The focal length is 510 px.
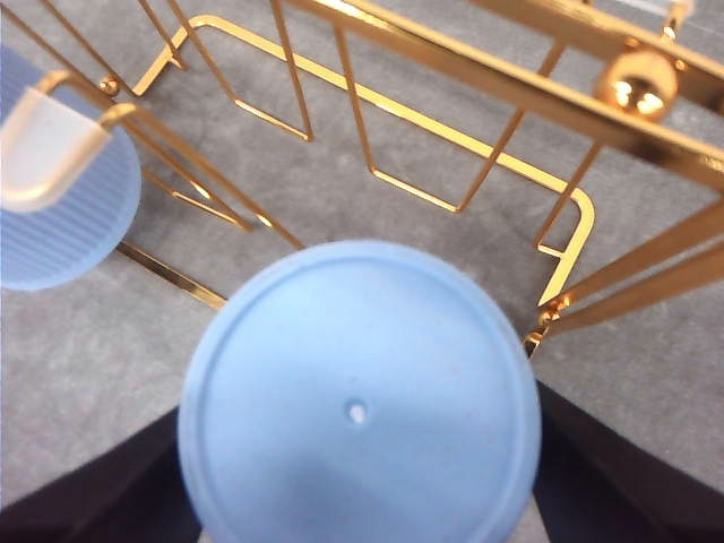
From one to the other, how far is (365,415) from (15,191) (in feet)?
0.376

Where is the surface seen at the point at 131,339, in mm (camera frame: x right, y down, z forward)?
(-110, 32, 236)

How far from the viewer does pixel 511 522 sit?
77 mm

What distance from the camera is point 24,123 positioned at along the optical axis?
0.132m

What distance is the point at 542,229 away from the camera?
21.3cm

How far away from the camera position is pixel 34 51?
10.80 inches

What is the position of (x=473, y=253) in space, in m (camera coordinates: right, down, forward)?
(0.046, -0.007, 0.231)

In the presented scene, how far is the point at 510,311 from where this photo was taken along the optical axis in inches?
8.80

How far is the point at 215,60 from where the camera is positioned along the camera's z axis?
0.866ft

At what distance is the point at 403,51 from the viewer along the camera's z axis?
0.100 m

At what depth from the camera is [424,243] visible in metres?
0.234

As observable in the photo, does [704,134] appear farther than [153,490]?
Yes

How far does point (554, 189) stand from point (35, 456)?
10.30 inches

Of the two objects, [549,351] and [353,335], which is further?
[549,351]

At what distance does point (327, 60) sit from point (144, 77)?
94 millimetres

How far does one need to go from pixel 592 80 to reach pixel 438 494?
22.7cm

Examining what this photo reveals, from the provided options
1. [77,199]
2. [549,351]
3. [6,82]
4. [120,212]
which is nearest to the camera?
[6,82]

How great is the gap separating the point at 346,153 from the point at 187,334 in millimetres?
113

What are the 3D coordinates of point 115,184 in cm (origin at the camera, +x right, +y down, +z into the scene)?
(-9.4, -3.1, 18.9)

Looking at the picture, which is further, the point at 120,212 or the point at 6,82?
the point at 120,212

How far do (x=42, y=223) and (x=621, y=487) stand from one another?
177mm

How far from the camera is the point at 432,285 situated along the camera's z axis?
0.292 ft

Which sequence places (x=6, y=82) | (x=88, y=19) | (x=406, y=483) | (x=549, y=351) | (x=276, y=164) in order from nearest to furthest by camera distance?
(x=406, y=483) < (x=6, y=82) < (x=549, y=351) < (x=276, y=164) < (x=88, y=19)
